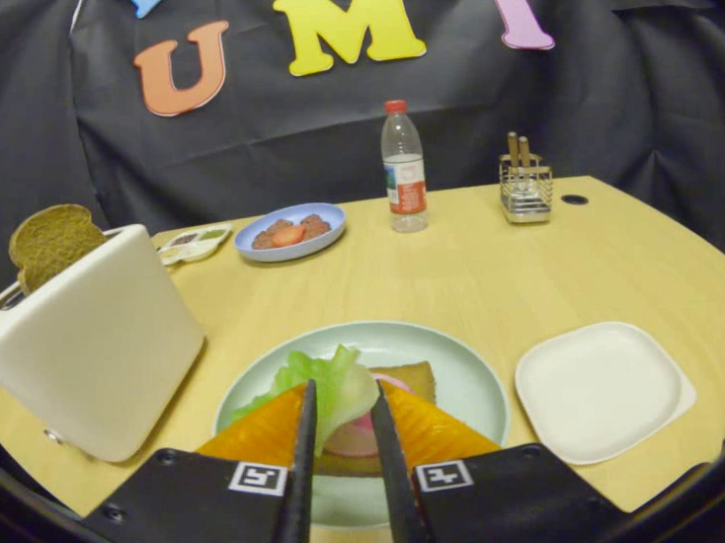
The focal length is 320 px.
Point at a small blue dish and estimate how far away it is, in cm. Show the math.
Location: (295, 213)
Edges: (238, 250), (345, 215)
Size in the image = sqrt((345 - 238)^2 + (250 - 215)^2) = 113 px
Physical size ≈ 21.3 cm
Distance from the camera = focal length * physical size / size in the image = 320 * 21.3 / 113 = 60.3 cm
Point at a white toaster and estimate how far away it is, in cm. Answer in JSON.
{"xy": [102, 312], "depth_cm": 17.5}
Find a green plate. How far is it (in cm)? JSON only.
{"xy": [396, 344], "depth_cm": 25.6}
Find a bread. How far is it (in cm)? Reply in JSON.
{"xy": [335, 465], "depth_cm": 13.6}
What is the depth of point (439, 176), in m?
0.804
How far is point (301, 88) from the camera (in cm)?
71.8
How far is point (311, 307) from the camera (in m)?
0.371
